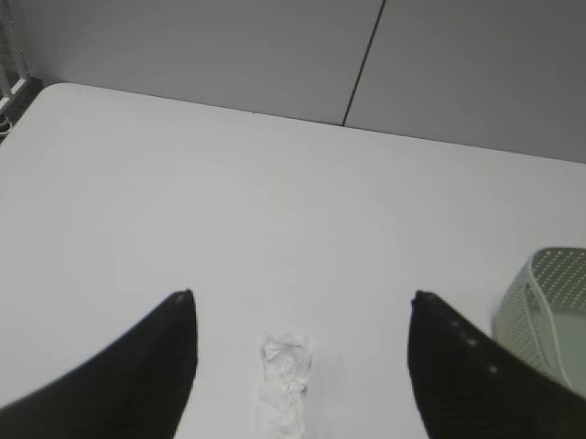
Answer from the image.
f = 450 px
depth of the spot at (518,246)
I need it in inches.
21 in
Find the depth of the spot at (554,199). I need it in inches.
23 in
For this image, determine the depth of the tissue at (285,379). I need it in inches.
14 in
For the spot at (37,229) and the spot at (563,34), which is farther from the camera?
the spot at (563,34)
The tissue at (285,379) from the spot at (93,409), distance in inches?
12 in
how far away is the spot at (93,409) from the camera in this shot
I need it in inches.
3 in
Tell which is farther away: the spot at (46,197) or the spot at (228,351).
the spot at (46,197)
